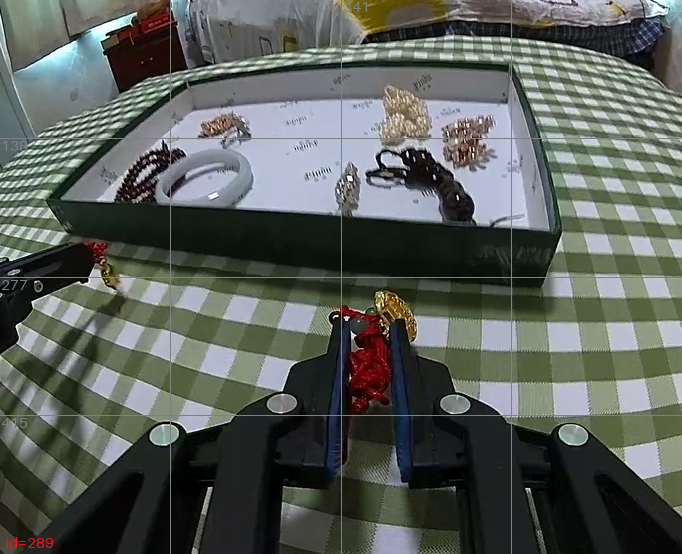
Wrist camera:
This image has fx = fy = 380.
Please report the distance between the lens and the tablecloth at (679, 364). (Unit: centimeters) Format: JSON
{"value_cm": 11.2}
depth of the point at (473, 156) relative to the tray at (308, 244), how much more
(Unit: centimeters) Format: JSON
{"value_cm": 5.0}
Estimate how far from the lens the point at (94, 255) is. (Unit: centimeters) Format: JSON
{"value_cm": 16.7}
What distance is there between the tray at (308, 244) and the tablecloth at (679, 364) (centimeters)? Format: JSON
{"value_cm": 17.8}
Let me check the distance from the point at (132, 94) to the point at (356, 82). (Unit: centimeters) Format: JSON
{"value_cm": 43.0}
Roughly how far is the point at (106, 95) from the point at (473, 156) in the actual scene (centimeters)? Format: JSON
{"value_cm": 267.1}
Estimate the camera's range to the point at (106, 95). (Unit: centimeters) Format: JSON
{"value_cm": 198.7}
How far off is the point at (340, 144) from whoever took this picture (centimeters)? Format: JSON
{"value_cm": 26.1}
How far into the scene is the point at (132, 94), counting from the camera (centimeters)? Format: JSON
{"value_cm": 50.5}
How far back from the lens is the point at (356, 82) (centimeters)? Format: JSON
{"value_cm": 30.5}
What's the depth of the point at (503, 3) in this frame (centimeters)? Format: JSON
{"value_cm": 60.7}
